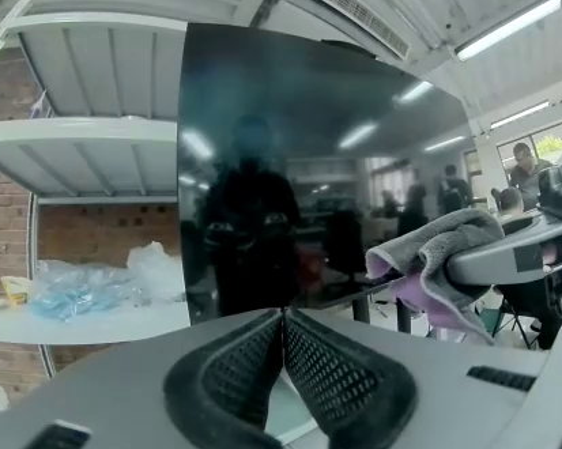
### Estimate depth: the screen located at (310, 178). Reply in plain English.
The range from the camera to the screen located at (310, 178) is 0.454 meters.

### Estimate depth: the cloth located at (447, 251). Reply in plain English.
The range from the camera to the cloth located at (447, 251) is 0.143 meters.

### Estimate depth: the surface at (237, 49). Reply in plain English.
The range from the camera to the surface at (237, 49) is 0.396 meters.

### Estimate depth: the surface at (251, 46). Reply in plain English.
The range from the camera to the surface at (251, 46) is 0.407 meters.

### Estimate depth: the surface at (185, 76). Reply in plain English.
The range from the camera to the surface at (185, 76) is 0.358 meters.

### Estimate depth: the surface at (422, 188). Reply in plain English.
The range from the camera to the surface at (422, 188) is 0.584 meters.

